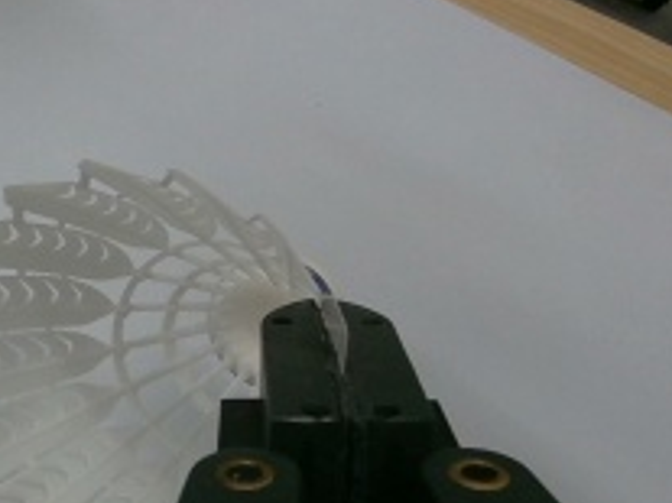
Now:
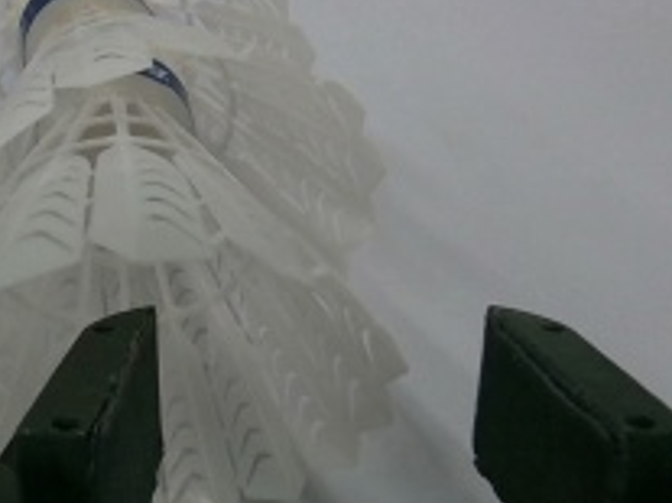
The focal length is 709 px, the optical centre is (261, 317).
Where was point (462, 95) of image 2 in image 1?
hidden
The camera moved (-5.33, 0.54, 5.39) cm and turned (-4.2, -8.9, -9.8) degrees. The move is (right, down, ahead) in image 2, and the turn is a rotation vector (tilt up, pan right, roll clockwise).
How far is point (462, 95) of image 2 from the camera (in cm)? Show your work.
Same point in image 1: hidden, so can't triangulate
Estimated depth ≈ 16.4 cm
